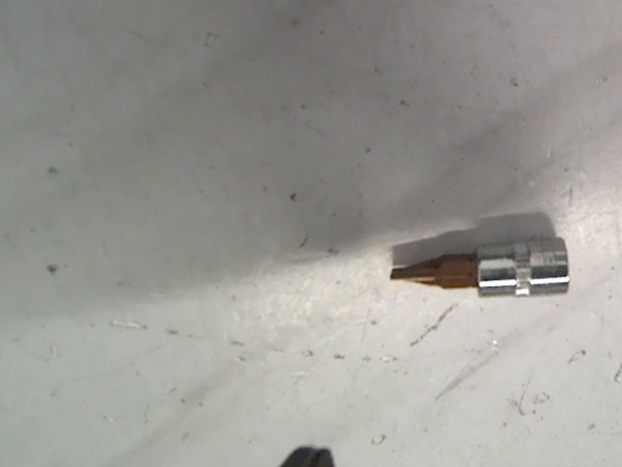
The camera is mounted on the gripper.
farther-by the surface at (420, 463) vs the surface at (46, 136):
28 millimeters
